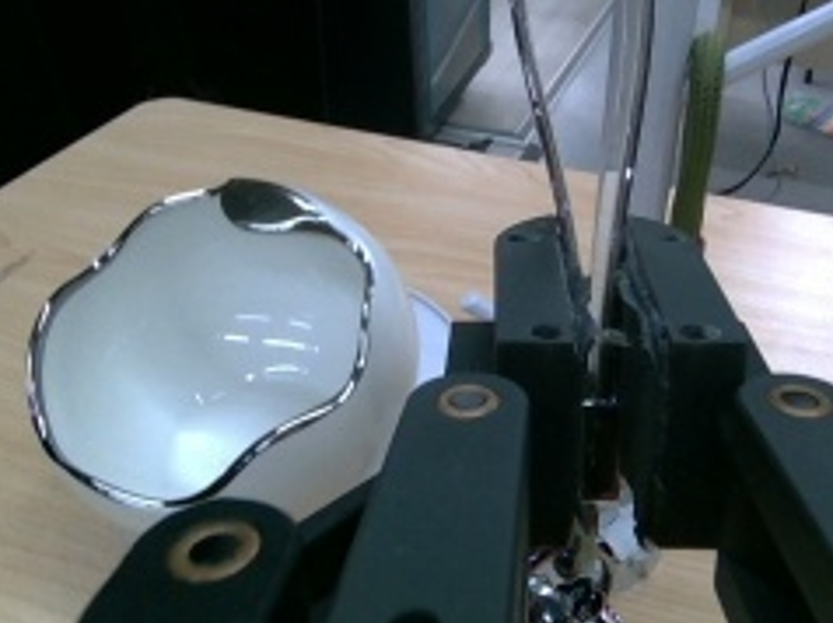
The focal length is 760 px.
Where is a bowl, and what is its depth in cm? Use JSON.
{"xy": [225, 348], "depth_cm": 31.7}
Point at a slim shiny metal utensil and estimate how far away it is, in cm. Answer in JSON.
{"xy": [579, 33], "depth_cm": 245.0}
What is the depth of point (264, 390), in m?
0.32
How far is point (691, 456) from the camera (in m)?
0.08
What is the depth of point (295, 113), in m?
1.44
